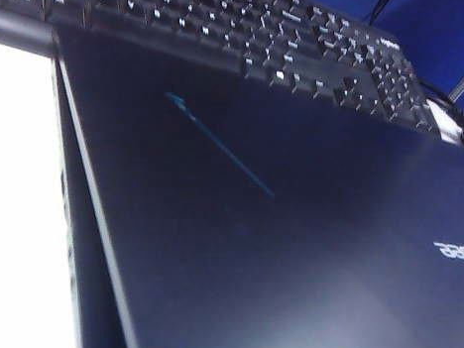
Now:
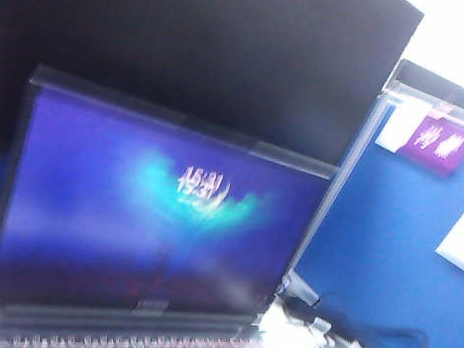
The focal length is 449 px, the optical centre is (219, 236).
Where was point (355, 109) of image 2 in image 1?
out of view
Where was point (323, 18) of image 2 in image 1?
out of view
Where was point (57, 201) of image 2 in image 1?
out of view
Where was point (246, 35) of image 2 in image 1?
out of view
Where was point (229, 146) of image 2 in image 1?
out of view
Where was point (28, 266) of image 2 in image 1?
out of view
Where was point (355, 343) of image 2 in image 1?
out of view
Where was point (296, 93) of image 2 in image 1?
out of view
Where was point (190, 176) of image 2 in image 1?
out of view
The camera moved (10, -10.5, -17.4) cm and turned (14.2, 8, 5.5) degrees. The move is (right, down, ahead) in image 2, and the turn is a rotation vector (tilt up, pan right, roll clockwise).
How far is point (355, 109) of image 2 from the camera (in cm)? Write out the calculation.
Same point in image 1: out of view, so can't triangulate
Depth by eye ≈ 64.9 cm
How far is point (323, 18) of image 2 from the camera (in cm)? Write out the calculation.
Same point in image 1: out of view, so can't triangulate
Depth by eye ≈ 54.1 cm
